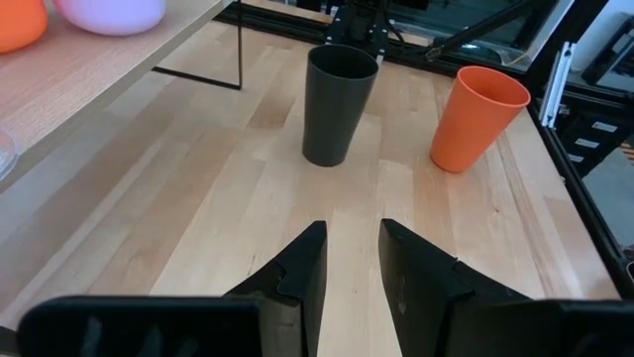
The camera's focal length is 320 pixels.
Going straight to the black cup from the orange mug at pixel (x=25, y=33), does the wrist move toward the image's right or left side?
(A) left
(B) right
(B)
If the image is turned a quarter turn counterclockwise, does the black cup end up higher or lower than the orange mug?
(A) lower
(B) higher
(B)
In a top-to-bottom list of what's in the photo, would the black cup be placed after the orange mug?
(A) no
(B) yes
(B)
